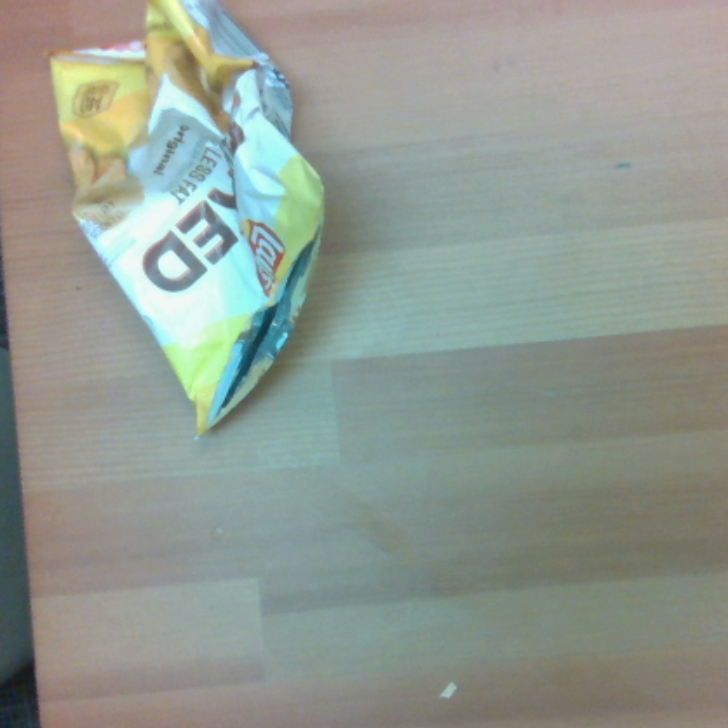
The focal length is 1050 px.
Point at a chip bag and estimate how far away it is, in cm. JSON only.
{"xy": [199, 204], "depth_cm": 41.3}
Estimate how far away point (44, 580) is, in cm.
43.1
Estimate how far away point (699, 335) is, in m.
0.43
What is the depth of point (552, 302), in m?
0.43
